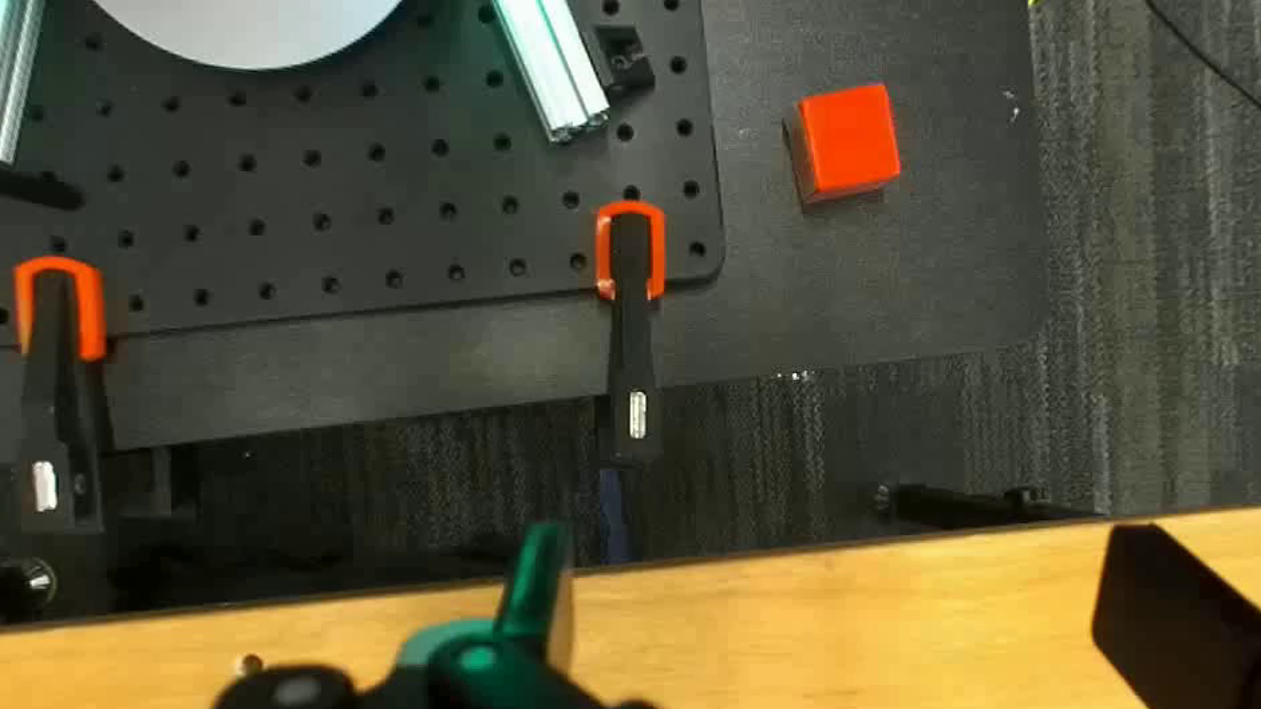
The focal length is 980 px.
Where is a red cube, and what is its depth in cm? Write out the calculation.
Pixel: (850, 141)
Edges: (792, 154), (896, 133)
Apparent size = sqrt((896 - 792)^2 + (154 - 133)^2) = 106 px
Physical size: about 4.4 cm
Depth = focal length * physical size / apparent size = 980 * 4.4 / 106 = 40.7 cm
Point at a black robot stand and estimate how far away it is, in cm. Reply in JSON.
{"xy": [370, 375], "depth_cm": 41.8}
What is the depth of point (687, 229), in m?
0.422
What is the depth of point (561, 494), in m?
1.207
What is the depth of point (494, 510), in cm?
120.1
